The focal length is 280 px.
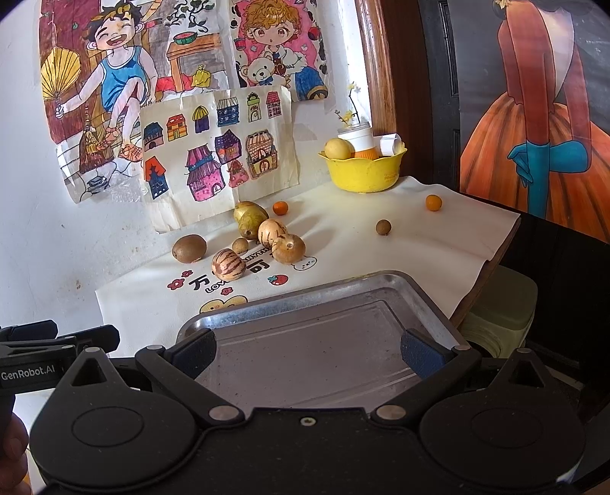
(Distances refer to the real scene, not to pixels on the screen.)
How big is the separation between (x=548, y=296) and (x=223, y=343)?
0.951 m

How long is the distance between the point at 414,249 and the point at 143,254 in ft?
1.654

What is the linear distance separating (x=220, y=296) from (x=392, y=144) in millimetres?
505

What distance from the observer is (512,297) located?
0.622 m

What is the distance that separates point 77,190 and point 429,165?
36.69 inches

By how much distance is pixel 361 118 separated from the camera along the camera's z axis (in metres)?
0.703

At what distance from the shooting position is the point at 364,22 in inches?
20.44

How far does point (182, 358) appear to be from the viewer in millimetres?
95

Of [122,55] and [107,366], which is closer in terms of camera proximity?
[107,366]

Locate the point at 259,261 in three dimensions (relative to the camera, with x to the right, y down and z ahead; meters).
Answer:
(-0.080, -0.003, 0.467)

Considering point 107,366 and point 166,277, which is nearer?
point 107,366

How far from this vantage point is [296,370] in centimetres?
27.8

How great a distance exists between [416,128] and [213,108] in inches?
21.87

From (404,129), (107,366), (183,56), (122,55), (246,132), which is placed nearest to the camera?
(107,366)

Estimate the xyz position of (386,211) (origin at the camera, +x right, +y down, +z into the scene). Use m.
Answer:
(0.159, -0.105, 0.558)

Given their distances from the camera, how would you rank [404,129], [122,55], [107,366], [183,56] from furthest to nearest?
[404,129], [183,56], [122,55], [107,366]

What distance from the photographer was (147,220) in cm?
49.3

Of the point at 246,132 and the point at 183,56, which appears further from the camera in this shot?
the point at 246,132

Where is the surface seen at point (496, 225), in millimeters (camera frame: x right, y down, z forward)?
(359, -72, 456)

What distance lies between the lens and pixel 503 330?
0.589 m

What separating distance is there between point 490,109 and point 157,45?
82.1 cm

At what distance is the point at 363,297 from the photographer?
0.353m

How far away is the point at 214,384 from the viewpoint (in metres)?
0.272
